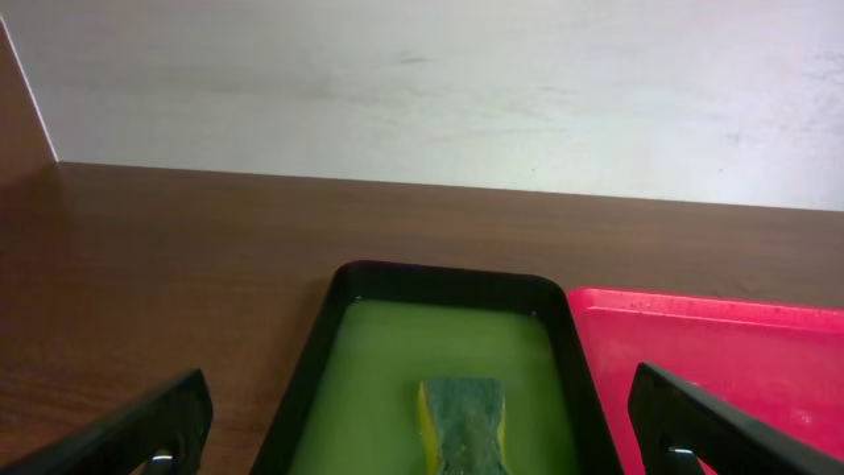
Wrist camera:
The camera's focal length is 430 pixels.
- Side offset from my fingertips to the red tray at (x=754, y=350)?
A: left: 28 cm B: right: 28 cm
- B
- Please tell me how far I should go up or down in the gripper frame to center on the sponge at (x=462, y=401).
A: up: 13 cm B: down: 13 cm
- B
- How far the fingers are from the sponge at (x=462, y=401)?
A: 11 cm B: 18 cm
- B
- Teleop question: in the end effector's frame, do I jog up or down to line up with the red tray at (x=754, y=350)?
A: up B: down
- B
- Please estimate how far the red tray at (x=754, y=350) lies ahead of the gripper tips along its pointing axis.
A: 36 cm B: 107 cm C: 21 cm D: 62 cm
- C
